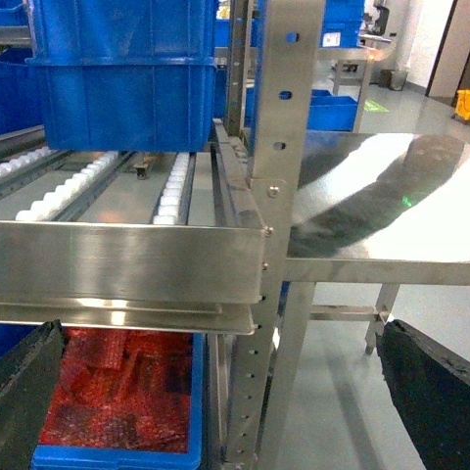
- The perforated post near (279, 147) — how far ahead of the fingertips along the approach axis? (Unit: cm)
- 32.5 centimeters
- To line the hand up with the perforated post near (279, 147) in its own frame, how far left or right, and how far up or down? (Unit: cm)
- 8.5 centimeters to the right, 4.8 centimeters down
